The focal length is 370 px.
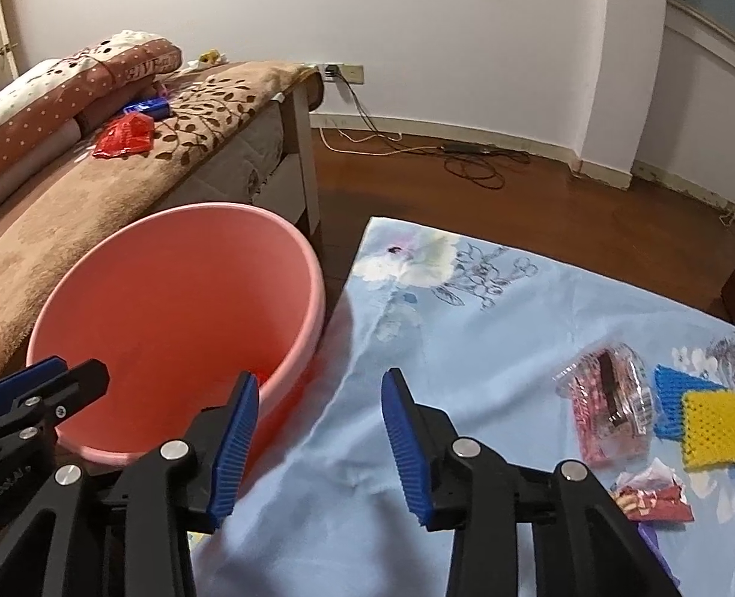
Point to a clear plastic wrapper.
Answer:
(609,403)

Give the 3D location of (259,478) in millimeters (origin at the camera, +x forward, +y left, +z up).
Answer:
(173, 55, -96)

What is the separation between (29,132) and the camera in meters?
0.337

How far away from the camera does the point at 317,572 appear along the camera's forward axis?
146 millimetres

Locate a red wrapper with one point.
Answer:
[654, 496]

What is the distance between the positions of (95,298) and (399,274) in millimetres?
258

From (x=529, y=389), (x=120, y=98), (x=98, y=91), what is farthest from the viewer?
(x=120, y=98)

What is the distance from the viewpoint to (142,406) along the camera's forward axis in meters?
0.320

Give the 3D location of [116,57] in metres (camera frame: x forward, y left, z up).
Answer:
(0.455, 0.448, 0.447)

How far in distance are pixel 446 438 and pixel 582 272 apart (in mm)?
247

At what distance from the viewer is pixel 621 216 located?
124.2cm

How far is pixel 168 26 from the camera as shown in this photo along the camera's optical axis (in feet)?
4.249

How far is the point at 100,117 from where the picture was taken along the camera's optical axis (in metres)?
0.492

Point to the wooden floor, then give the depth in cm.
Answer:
(471, 162), 141.8 cm

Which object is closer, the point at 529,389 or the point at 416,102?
the point at 529,389

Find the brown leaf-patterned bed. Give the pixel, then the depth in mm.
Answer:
(24, 252), 282 mm

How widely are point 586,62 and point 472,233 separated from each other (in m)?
0.979

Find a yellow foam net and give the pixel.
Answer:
(716,430)

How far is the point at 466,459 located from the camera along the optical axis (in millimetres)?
76

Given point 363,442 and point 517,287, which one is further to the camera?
point 517,287

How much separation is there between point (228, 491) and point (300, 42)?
1747 millimetres

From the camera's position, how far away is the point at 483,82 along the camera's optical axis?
1326 mm

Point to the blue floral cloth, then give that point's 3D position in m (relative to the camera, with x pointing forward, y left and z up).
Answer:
(475, 360), at (0.232, -0.071, -0.040)
